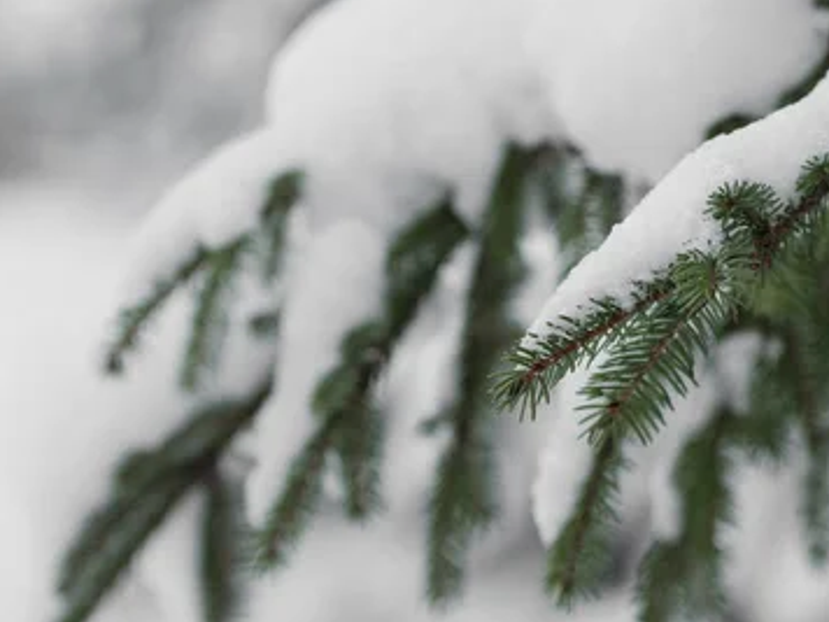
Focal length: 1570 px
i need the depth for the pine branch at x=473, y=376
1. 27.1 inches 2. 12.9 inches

1

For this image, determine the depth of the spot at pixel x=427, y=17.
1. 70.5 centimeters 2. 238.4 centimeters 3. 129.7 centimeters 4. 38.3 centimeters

1

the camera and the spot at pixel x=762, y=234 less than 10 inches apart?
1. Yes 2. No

2

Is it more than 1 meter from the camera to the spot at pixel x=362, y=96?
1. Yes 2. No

2

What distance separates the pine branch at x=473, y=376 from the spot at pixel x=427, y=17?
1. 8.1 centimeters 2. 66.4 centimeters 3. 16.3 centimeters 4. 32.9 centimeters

3

